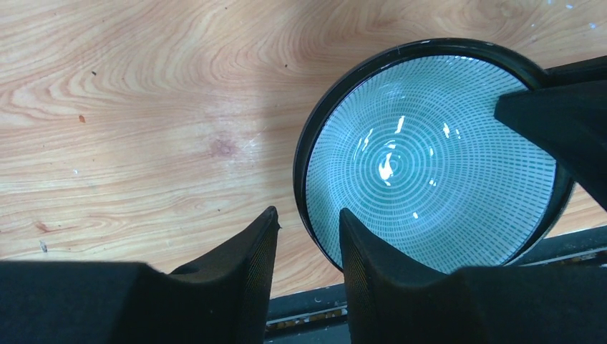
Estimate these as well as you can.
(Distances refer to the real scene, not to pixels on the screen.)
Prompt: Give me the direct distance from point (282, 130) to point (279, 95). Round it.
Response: 2 cm

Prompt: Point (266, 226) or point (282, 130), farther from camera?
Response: Point (282, 130)

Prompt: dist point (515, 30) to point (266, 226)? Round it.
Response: 20 cm

